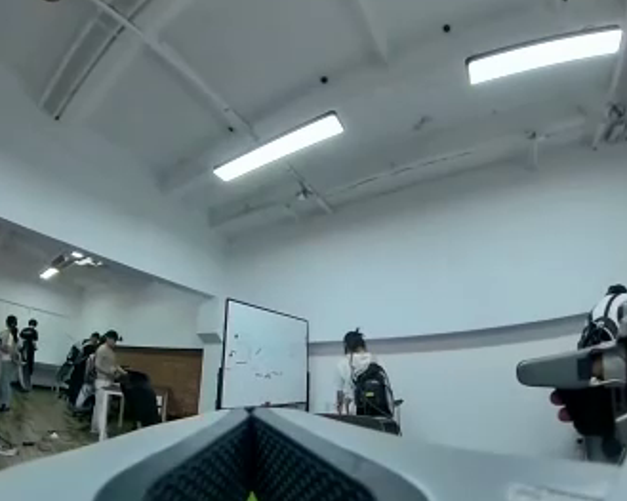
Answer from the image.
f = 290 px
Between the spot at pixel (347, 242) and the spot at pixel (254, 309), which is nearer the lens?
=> the spot at pixel (254, 309)
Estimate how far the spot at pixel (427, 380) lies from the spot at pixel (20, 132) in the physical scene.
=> approx. 4.44 m
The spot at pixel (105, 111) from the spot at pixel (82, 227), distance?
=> approx. 1.21 m
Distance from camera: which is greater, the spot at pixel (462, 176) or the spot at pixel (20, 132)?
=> the spot at pixel (462, 176)
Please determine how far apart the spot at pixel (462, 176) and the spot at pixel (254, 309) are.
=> approx. 2.49 m
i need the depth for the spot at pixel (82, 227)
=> approx. 2.18 m
